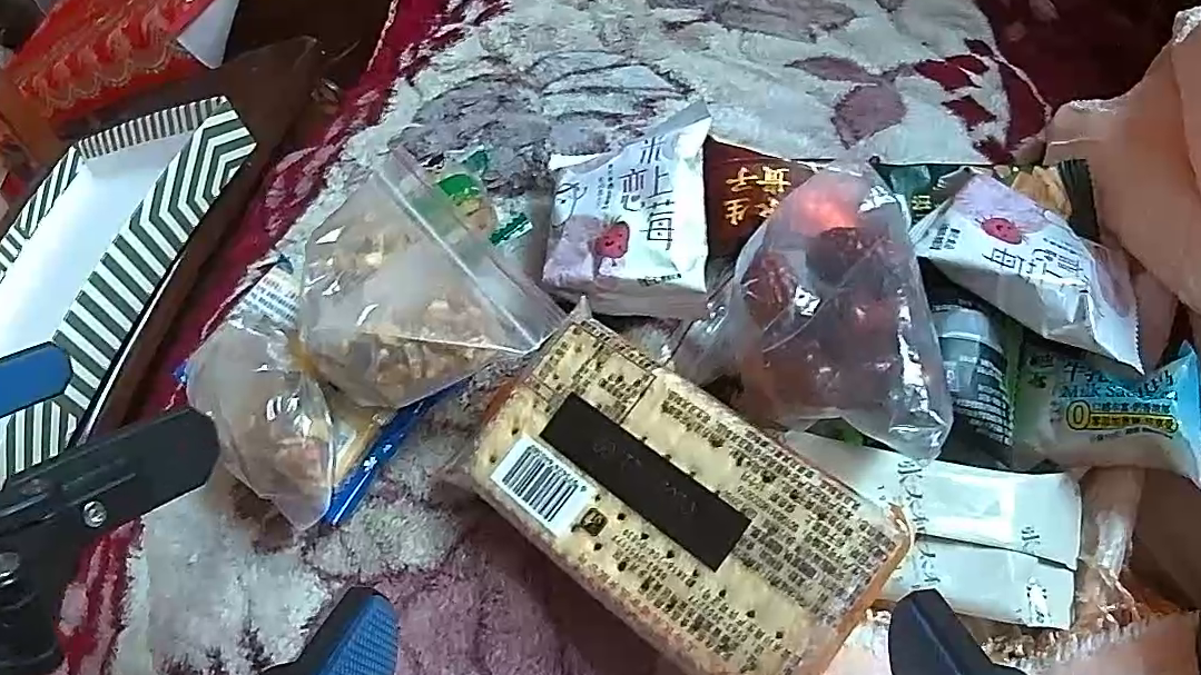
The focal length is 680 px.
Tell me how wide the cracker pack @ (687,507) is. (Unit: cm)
6

